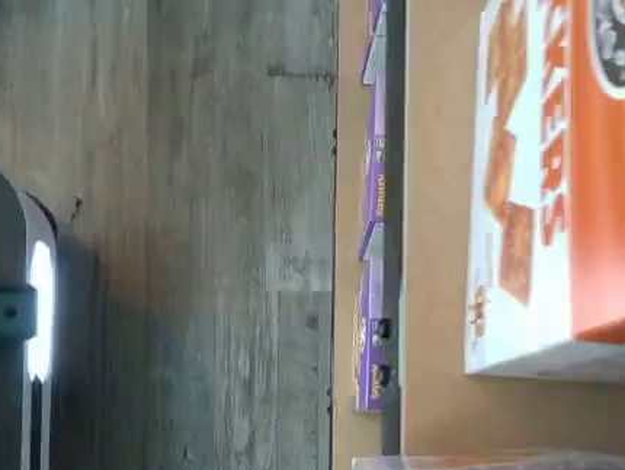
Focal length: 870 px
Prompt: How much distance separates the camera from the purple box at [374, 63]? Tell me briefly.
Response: Its depth is about 0.934 m.

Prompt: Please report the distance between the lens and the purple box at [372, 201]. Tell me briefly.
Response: That's 0.794 m.

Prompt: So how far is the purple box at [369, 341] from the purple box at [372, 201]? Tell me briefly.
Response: Around 0.128 m, point to point.

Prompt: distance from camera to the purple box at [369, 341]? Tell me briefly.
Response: Somewhere near 0.778 m.

